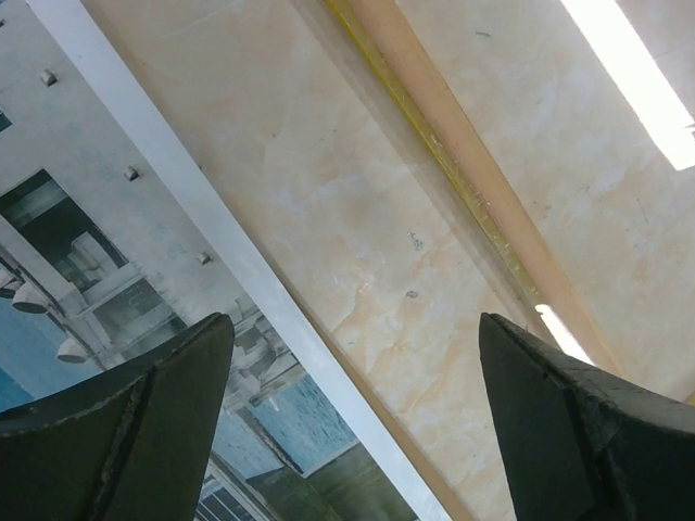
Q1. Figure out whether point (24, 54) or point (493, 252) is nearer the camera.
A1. Point (24, 54)

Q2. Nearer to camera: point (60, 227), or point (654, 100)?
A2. Point (60, 227)

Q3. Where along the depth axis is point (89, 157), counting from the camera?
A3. 170 mm

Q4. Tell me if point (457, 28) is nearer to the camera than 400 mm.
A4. Yes

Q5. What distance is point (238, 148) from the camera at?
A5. 182 mm

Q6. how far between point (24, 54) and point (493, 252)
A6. 201 mm

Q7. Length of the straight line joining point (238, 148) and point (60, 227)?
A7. 72 mm

